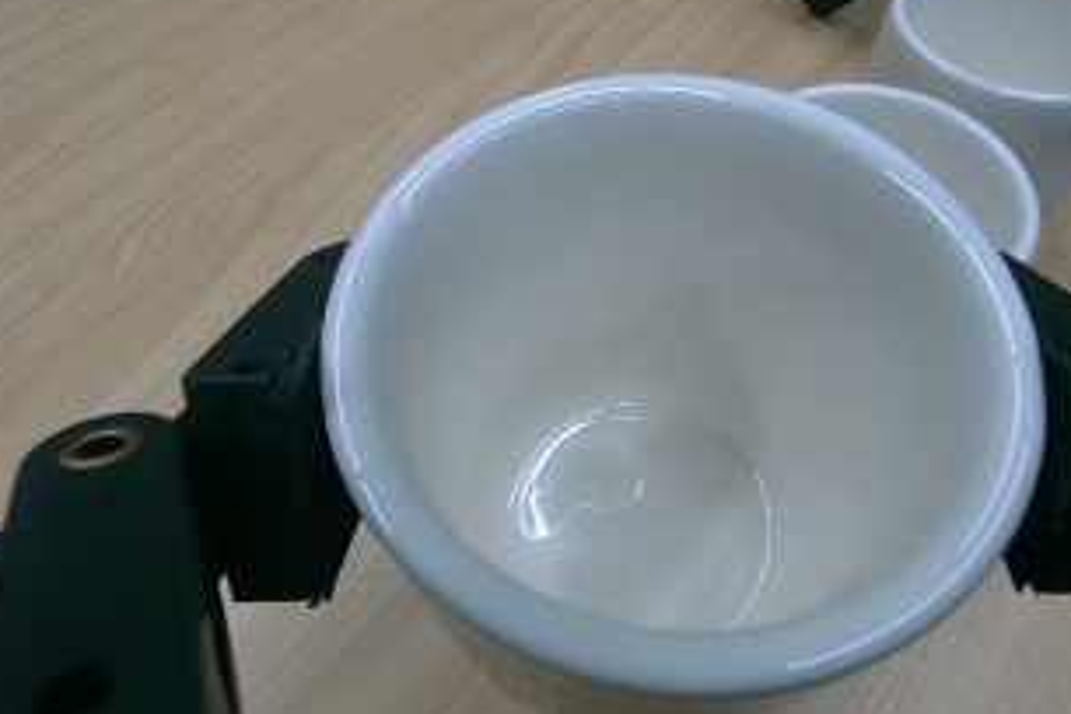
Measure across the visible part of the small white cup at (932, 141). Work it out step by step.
Real size ≈ 4.9 cm
Edge pixels: (858, 85), (1039, 222)
Apparent size = √((1039 - 858)² + (222 - 85)²) = 227 px
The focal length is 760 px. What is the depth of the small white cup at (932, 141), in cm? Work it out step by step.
Distance from the camera = focal length · real size / apparent size = 760 · 4.9 / 227 = 16.4 cm
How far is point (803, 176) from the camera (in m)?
0.097
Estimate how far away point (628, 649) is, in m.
0.061
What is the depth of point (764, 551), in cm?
11.3
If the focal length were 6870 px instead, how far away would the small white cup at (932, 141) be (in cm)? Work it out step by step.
Distance from the camera = focal length · real size / apparent size = 6870 · 4.9 / 227 = 148.3 cm
